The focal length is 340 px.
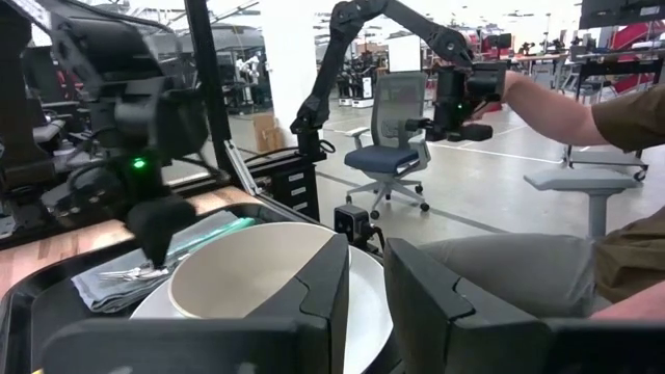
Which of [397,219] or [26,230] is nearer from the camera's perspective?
[26,230]

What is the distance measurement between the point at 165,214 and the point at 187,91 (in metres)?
0.124

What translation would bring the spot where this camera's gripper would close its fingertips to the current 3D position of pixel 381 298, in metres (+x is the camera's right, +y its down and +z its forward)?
(0.037, 0.091, 0.232)

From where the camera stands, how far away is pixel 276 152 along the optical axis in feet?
3.039

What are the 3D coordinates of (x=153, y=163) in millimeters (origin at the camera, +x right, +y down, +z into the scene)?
(-195, -28, 358)

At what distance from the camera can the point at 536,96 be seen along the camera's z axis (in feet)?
1.818

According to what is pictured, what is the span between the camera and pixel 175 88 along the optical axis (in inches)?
12.51

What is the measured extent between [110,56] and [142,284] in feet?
0.850

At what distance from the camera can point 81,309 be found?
14.69 inches

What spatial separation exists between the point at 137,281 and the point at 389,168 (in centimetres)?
169.5

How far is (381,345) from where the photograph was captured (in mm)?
273

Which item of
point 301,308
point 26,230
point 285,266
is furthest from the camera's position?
point 26,230

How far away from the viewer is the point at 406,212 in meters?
2.170

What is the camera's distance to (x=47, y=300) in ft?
1.286

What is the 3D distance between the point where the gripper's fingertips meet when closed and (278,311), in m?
0.054

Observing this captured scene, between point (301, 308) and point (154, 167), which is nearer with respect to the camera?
point (301, 308)

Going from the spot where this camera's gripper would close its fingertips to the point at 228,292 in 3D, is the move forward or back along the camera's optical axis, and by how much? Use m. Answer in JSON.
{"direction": "forward", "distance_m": 0.262}

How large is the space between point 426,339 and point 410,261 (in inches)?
0.78

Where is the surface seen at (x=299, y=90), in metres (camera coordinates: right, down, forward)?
(-0.383, -1.063, 3.604)

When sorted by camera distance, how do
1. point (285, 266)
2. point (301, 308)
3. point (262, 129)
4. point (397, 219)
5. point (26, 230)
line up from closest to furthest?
point (301, 308), point (285, 266), point (26, 230), point (397, 219), point (262, 129)

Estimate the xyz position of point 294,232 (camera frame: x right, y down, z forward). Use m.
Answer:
(-0.049, 0.051, 0.406)

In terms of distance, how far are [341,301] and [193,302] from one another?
0.302 metres

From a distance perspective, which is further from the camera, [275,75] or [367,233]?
[275,75]

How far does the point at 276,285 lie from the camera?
0.397 m

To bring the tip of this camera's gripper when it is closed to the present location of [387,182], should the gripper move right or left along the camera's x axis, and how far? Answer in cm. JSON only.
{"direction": "right", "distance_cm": 34.6}

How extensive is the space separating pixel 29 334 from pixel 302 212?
61.4 cm

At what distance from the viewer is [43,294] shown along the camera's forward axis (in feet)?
1.323
